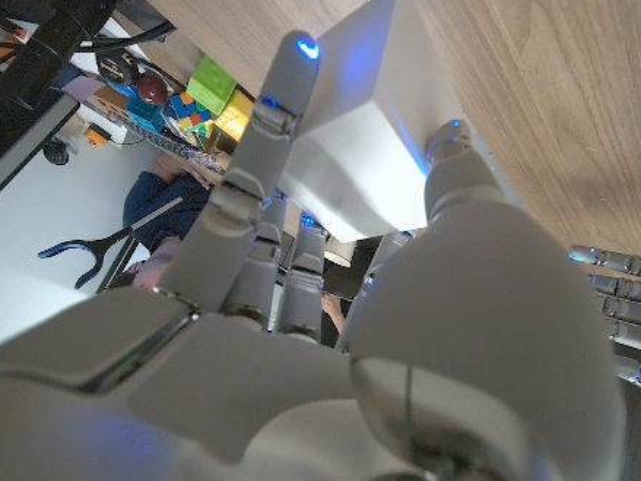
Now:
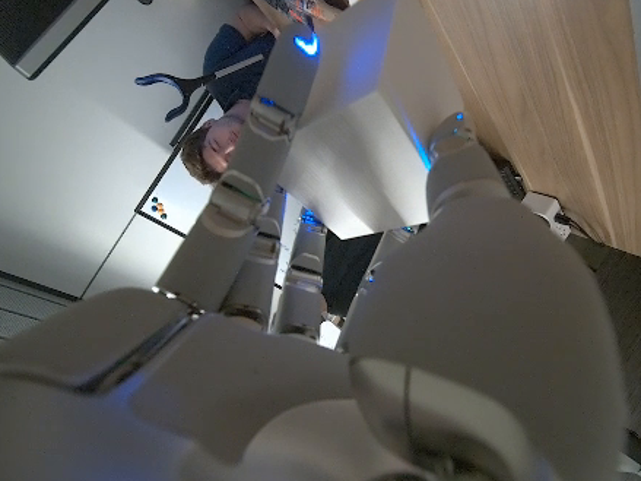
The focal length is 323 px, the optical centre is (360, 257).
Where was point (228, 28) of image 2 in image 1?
[146, 175]
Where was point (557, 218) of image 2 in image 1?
hidden
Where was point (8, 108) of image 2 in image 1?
out of view
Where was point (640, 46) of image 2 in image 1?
[494, 176]
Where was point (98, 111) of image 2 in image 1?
[9, 278]
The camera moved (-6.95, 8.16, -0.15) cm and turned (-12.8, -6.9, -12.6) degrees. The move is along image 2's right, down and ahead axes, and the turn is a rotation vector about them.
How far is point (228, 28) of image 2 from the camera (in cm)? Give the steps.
Match in image 1: (146, 175)
Lens distortion: small, but non-square pixels can throw off triangulation
Estimated depth ≈ 125.3 cm
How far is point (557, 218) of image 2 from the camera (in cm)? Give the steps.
Match in image 1: hidden, so can't triangulate
Estimated depth ≈ 76.5 cm
